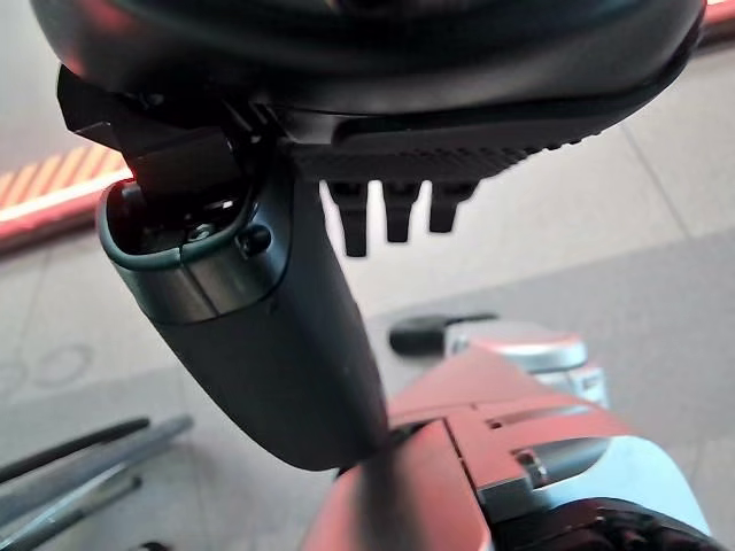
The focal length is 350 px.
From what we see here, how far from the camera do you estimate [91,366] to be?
0.643m

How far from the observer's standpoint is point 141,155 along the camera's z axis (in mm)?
54

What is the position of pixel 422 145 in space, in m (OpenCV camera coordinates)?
(0.010, -0.025, 0.061)

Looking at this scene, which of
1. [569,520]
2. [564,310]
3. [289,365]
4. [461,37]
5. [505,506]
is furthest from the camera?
[564,310]

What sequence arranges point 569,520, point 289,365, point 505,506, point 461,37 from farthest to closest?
point 505,506 → point 569,520 → point 289,365 → point 461,37

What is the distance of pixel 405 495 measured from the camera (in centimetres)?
10.9

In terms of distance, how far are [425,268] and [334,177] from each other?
530mm

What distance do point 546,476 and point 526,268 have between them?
505 millimetres

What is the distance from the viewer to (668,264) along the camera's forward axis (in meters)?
0.593

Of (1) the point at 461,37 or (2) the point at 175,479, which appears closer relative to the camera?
(1) the point at 461,37

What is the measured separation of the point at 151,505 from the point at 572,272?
82.8 cm

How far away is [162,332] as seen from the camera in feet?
0.209

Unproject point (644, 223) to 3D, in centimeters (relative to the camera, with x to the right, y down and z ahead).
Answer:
(47.7, -10.6, 59.4)

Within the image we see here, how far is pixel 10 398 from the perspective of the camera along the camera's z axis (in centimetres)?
65.4

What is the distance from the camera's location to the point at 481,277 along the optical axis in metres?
0.594

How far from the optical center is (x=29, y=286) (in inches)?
26.10

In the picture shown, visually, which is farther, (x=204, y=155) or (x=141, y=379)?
(x=141, y=379)

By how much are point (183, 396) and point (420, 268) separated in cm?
47.9

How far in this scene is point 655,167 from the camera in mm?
592

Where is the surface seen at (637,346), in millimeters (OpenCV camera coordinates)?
(459, 103, 585)

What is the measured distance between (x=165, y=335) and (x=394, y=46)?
60 mm

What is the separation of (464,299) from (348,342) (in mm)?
551

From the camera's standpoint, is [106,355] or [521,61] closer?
[521,61]
